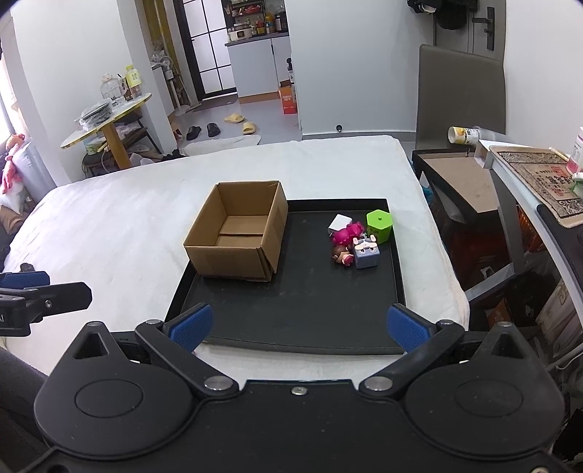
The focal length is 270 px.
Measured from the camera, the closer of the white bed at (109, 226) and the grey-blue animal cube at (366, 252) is the grey-blue animal cube.
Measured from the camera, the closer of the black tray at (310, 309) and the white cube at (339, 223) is the black tray.
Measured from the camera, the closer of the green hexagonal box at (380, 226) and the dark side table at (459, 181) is the green hexagonal box.
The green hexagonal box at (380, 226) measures 5.1 centimeters across.
